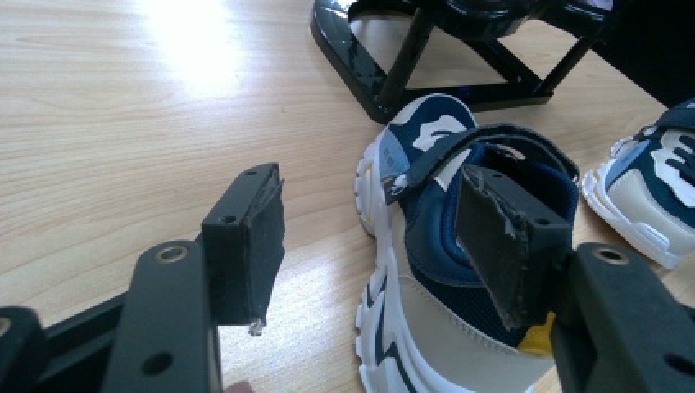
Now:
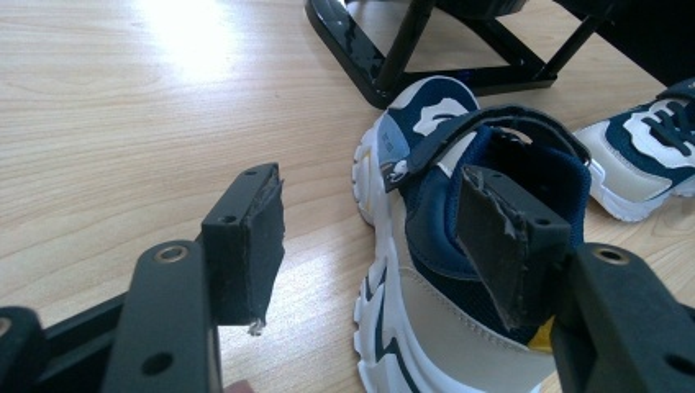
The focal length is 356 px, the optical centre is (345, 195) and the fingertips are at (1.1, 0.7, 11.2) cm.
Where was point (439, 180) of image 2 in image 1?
[436, 194]
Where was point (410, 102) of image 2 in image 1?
[410, 118]
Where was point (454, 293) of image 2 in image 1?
[450, 300]
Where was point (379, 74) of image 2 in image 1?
[381, 91]
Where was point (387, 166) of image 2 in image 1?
[388, 179]
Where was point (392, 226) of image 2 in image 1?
[392, 237]
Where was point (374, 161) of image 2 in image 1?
[376, 174]
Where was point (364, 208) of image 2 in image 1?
[366, 220]
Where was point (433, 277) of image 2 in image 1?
[430, 284]
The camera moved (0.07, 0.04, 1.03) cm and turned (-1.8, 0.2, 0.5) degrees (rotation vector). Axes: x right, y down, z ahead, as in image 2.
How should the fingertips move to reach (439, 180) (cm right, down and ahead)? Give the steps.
Same point in image 1: (436, 194)
Lens distortion: small
With the camera's turn undone = (436, 194) rotated by (1.8, -0.2, -0.5) degrees = (435, 182)
Shift in x = 435 − 439 = -4 px, too small to triangulate
Estimated depth ≈ 14.3 cm
Right of the camera = (x − centre x) × depth ÷ focal length = (439 − 345) × 14.3 ÷ 356 = 3.8 cm
Down from the camera = (y − centre y) × depth ÷ focal length = (180 − 195) × 14.3 ÷ 356 = -0.6 cm
From the fingertips = (right, down, depth) − fingertips = (3.8, -0.6, 14.3) − (1.1, 0.7, 11.2) = (2.7, -1.3, 3.1) cm
Would closing now pinch that exact spot? no
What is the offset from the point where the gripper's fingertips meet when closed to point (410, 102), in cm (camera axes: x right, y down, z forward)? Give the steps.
Same point in image 1: (410, 118)
Lens distortion: small
With the camera's turn undone = (410, 118) rotated by (1.8, -0.2, -0.5) degrees = (408, 106)
Shift in y = 106 − 102 = 4 px, too small to triangulate
Estimated depth ≈ 22.4 cm
Right of the camera = (x − centre x) × depth ÷ focal length = (410 − 345) × 22.4 ÷ 356 = 4.1 cm
Down from the camera = (y − centre y) × depth ÷ focal length = (102 − 195) × 22.4 ÷ 356 = -5.9 cm
From the fingertips = (right, down, depth) − fingertips = (4.1, -5.9, 22.4) − (1.1, 0.7, 11.2) = (3.0, -6.6, 11.2) cm
Would closing now pinch that exact spot? no
